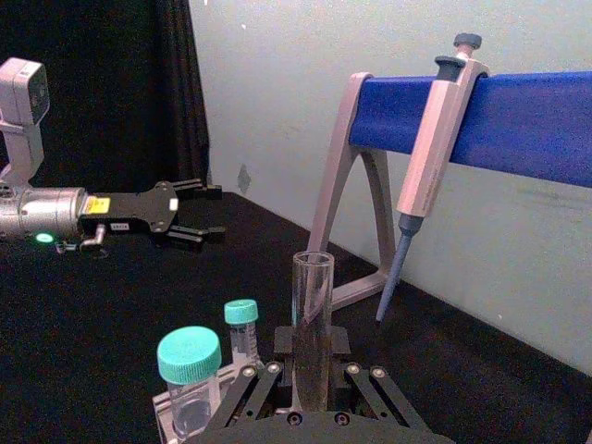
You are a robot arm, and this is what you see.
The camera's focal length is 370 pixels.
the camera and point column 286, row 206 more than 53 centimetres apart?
Yes.

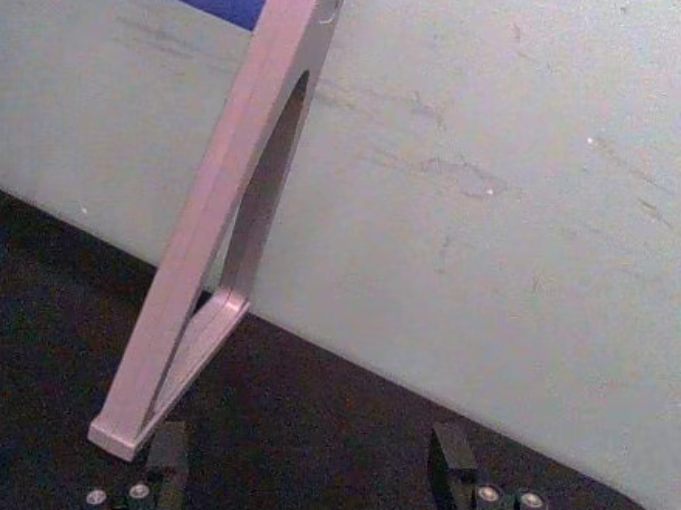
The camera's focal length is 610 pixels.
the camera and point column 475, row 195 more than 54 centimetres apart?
No.

